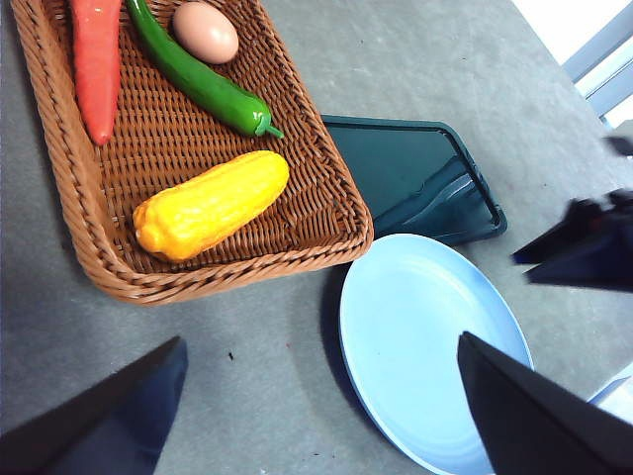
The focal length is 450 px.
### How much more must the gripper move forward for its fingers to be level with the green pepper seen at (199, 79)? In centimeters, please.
27.7 cm

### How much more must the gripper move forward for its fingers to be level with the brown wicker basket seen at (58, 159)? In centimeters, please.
13.4 cm

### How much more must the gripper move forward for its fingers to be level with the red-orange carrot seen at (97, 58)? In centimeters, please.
22.9 cm

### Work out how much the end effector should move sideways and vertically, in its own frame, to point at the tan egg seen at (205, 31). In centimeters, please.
10.1 cm left; 10.1 cm up

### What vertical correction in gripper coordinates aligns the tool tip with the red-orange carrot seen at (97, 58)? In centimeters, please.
7.8 cm up

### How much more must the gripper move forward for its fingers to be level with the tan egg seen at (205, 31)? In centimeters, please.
31.3 cm

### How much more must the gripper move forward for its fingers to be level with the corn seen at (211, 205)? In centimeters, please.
16.2 cm

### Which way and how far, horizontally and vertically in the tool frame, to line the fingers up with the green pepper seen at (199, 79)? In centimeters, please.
10.1 cm left; 6.3 cm up

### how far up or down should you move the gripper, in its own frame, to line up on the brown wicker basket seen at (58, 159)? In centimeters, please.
2.6 cm up

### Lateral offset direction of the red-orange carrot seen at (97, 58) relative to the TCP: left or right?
Left

